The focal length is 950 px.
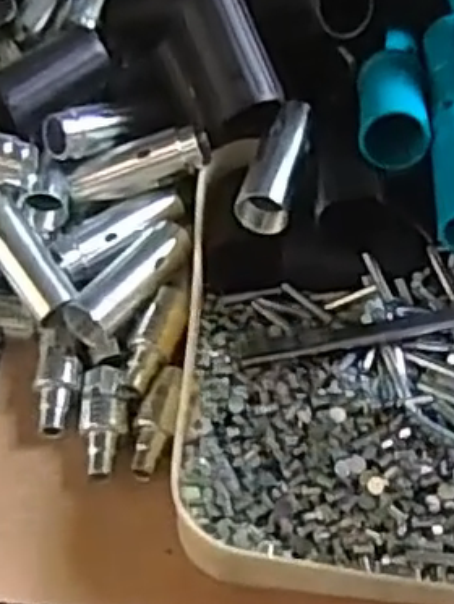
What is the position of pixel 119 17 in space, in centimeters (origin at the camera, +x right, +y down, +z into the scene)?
(-5.8, -15.3, 50.5)

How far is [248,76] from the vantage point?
16.93 inches

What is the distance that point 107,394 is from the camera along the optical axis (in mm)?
418

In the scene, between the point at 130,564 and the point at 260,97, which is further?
the point at 260,97

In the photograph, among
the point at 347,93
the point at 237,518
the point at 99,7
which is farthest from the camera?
the point at 99,7

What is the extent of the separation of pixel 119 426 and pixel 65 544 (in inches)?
2.13

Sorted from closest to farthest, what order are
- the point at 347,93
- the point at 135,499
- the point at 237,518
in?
the point at 237,518
the point at 135,499
the point at 347,93

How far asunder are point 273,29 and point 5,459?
24.4 cm

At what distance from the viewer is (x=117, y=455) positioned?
0.405m

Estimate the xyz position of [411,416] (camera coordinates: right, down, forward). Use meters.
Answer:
(0.075, 0.047, 0.386)

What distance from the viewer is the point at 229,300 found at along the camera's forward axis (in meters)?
0.450

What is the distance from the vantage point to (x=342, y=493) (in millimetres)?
367

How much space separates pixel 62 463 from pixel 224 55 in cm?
19.7

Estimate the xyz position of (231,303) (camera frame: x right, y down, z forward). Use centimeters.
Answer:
(0.2, 0.1, 44.9)

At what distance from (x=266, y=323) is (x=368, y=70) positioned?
127 millimetres

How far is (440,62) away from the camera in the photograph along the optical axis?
434mm

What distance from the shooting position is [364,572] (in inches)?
13.80

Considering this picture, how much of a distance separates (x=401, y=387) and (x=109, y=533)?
0.444ft

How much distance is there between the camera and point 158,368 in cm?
41.9

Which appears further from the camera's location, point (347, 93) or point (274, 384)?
point (347, 93)

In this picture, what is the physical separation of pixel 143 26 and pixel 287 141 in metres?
0.121

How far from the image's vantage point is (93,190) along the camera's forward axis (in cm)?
46.2

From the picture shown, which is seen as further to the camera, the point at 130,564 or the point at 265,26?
the point at 265,26
